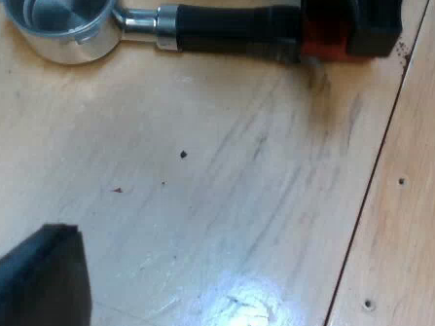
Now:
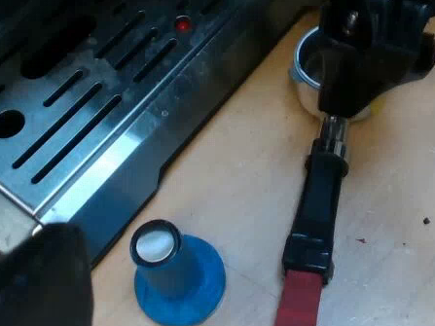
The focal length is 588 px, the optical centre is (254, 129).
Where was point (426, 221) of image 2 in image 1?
[183, 154]
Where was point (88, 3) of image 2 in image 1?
out of view
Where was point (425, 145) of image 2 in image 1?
[172, 76]
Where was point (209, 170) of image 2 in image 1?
out of view
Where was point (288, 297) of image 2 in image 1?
hidden
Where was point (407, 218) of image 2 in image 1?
[163, 156]
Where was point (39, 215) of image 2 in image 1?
out of view
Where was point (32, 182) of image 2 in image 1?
out of view
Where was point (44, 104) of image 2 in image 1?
out of view
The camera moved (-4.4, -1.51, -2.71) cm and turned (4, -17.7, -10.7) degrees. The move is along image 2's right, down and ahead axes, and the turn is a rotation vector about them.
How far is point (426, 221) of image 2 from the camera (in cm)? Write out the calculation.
In image 1: (183, 154)
Lens distortion: small
Corrected for the turn = (183, 154) rotated by (-4, 17.7, 10.7) degrees = (358, 199)
Parallax in x = 358 - 426 = -68 px
Pixels from centre = 358 - 254 = 104 px
Depth = (focal length · move right - pixels from centre · move ahead) / parallax = (588 · (-4.4) - 104 · (-2.71)) / (-68) = (-2587.2 - (-281.84)) / (-68) = -2305.36 / (-68) = 33.9 cm
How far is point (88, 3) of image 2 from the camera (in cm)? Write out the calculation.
In image 1: out of view, so can't triangulate
Depth by eye ≈ 37.7 cm
